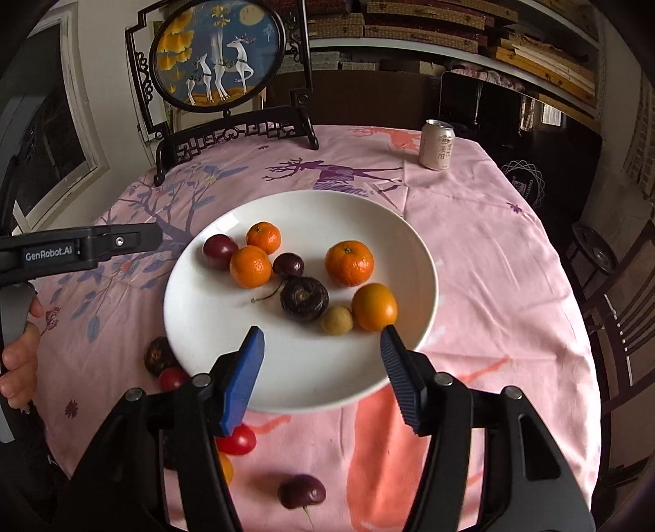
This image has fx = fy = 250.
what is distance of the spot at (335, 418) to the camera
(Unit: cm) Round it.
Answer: Roughly 16 cm from the viewpoint.
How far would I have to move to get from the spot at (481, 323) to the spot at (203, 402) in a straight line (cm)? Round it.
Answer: Close to 23 cm.
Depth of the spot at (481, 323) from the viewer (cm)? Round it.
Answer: 20 cm or so.
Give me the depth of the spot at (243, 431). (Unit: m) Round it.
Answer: Maybe 0.14 m.
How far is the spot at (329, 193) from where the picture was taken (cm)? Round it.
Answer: 30 cm or so.
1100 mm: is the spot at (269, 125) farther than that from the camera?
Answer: no
